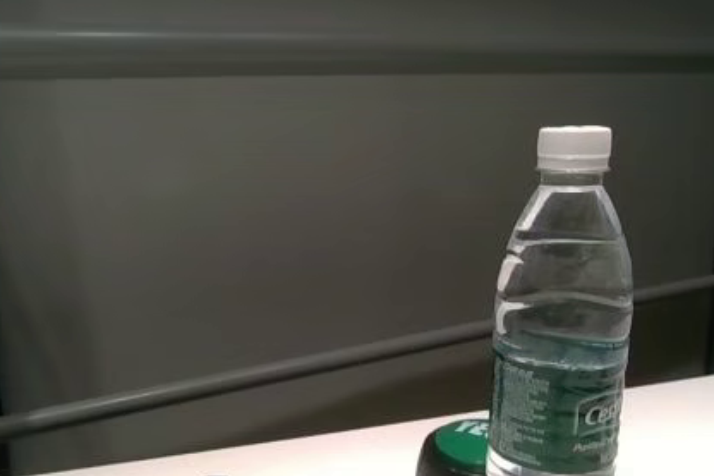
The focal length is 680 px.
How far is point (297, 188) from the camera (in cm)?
92.5
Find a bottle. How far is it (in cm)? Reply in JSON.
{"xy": [565, 274], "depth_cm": 30.0}
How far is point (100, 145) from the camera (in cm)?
80.8
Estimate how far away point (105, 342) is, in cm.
87.2
